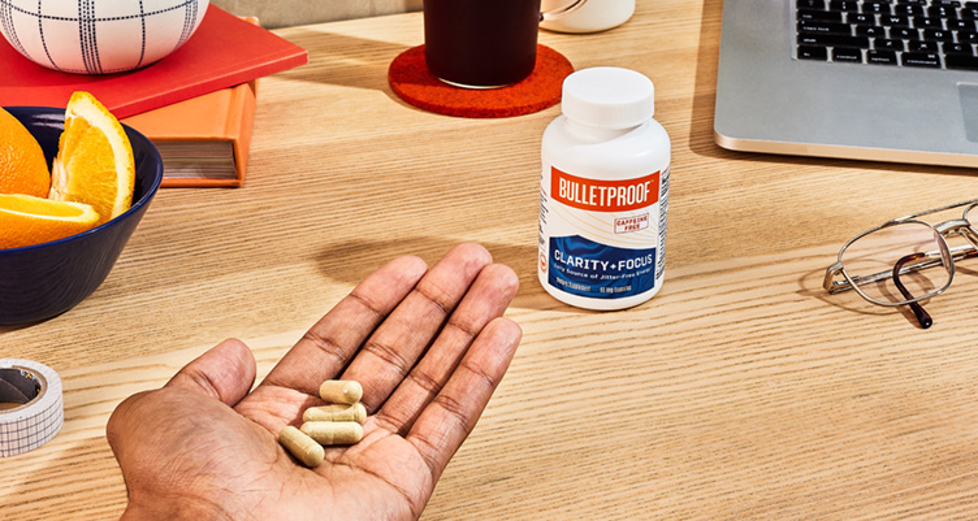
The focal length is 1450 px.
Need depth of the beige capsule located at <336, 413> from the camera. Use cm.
54.8 centimeters.
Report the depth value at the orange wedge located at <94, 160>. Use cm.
60.5 centimeters.
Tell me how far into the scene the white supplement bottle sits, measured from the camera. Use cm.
58.3 centimeters.
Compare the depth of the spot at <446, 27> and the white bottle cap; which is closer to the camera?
The white bottle cap.
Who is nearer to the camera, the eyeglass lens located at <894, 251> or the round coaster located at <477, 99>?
The eyeglass lens.
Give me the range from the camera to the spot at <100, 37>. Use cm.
70.6 centimeters.
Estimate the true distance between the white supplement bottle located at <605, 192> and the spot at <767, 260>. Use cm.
10.9 centimeters.
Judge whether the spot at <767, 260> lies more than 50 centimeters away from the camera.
Yep.
